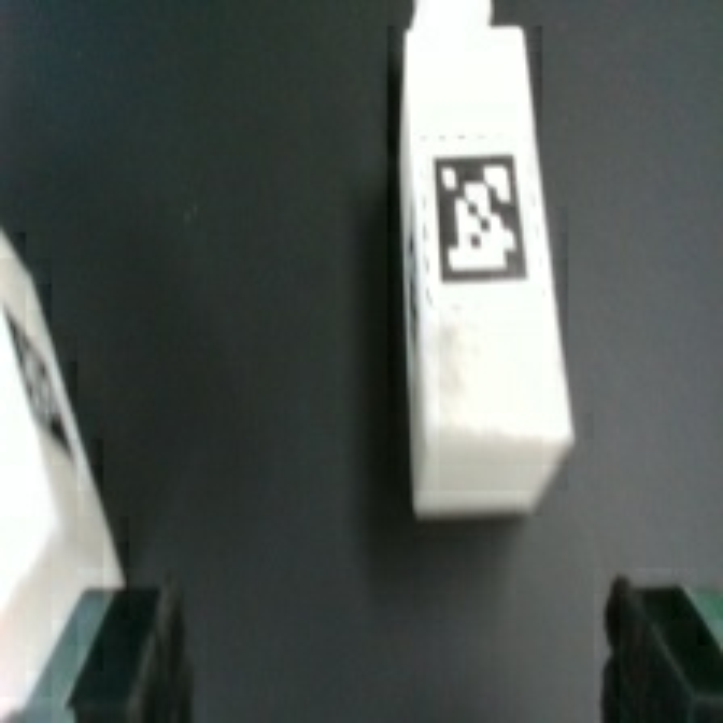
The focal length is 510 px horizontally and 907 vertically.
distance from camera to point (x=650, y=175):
15.7 centimeters
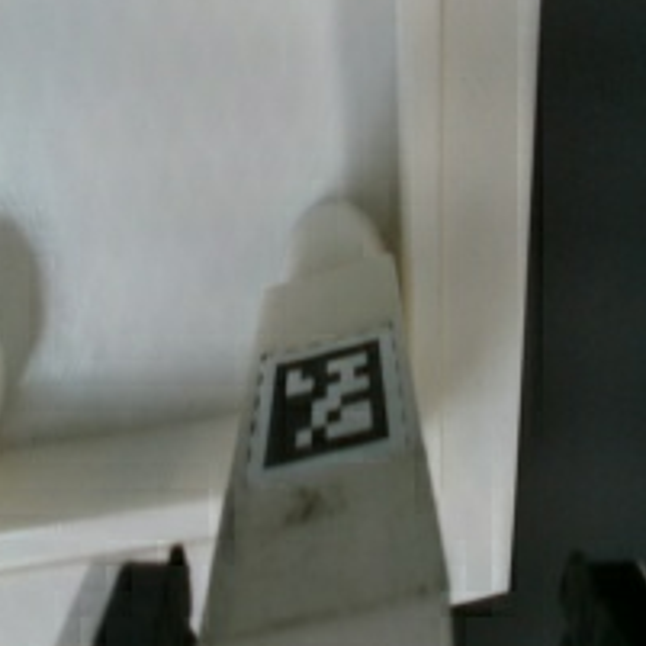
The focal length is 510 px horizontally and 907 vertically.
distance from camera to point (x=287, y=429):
8.5 centimeters
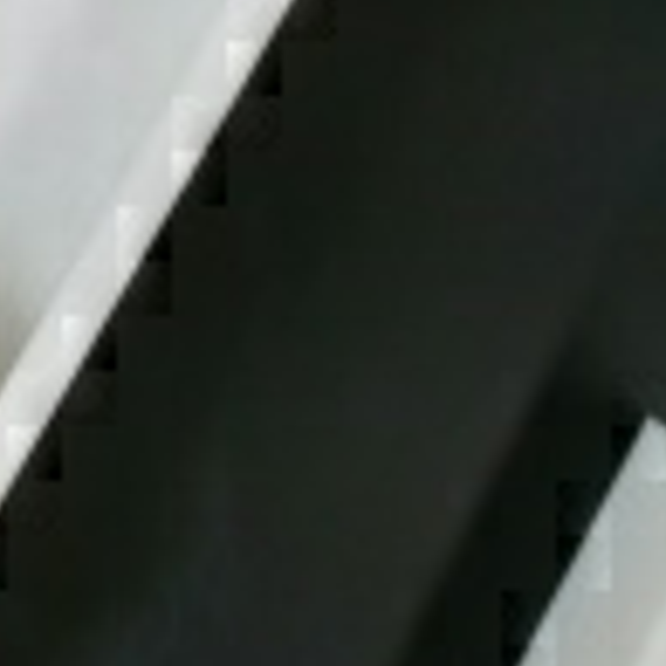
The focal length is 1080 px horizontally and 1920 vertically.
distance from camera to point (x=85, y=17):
18.0 centimeters
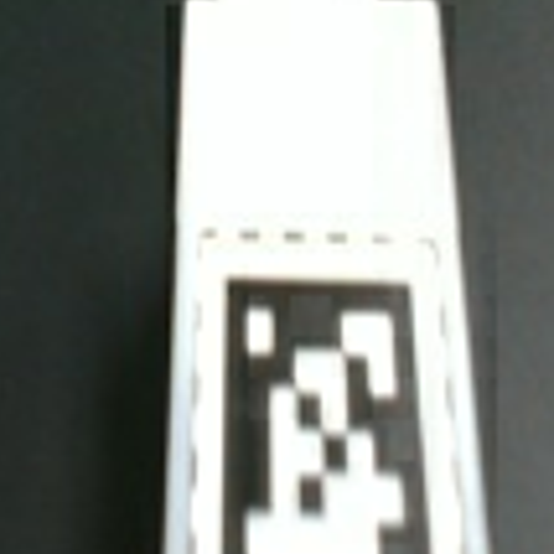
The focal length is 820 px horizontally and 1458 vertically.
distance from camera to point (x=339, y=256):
8.7 centimeters
